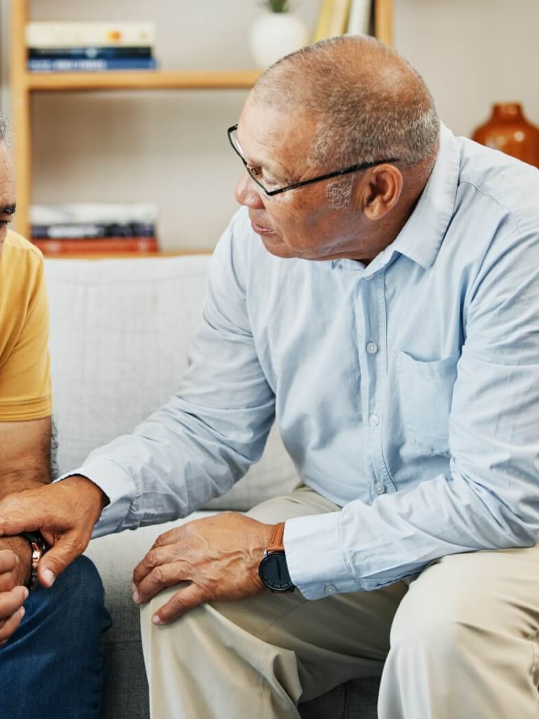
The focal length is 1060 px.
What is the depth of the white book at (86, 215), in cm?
270.7
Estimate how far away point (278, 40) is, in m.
2.666
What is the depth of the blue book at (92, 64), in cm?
267.6
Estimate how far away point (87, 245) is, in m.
2.713
